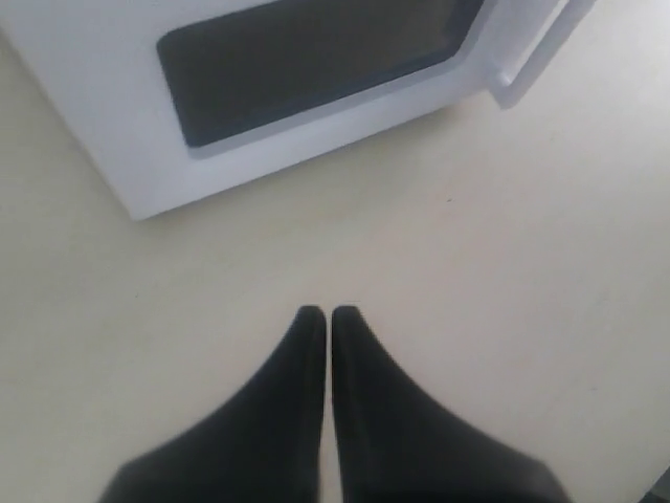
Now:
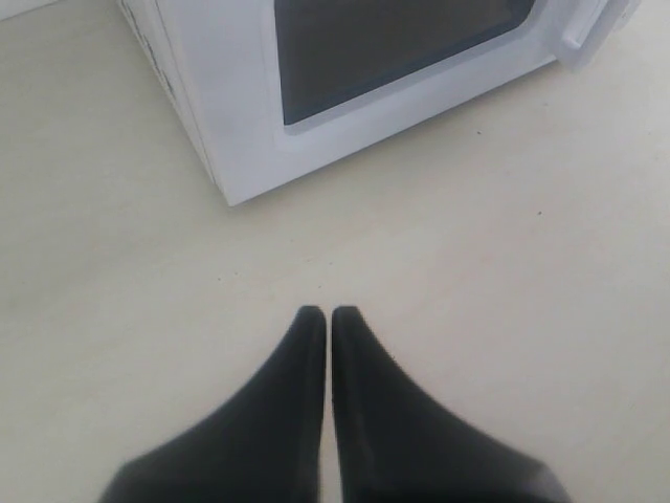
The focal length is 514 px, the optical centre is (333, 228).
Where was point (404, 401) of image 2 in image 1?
on the gripper
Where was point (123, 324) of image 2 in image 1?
[34, 361]
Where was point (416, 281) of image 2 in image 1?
[336, 283]
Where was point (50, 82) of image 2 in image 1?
out of view
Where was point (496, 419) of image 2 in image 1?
hidden
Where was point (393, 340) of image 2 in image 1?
hidden
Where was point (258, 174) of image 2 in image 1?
[164, 192]
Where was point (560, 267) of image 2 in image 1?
[469, 256]
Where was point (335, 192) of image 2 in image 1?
[249, 198]
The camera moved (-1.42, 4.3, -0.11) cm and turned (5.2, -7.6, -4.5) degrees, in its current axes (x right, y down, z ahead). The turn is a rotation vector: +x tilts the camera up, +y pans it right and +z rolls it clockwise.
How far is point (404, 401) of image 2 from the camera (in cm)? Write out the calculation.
Same point in image 1: it moves with the camera, so can't triangulate
Depth ≈ 7.4 cm
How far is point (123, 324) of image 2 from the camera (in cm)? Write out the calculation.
Same point in image 1: (34, 361)
Lens distortion: small
Corrected for the turn = (34, 361) rotated by (-5.2, 7.6, 4.5) degrees = (102, 381)
Disparity in y = 381 − 324 = 57 px
Pixels from centre = 381 − 228 = 153 px
Depth = (focal length × move down − pixels from centre × move ahead) ÷ disparity = (514 × 4.3 − 153 × (-0.11)) ÷ 57 = (2210.2 − (-16.83)) ÷ 57 = 2227.03 ÷ 57 = 39.1 cm
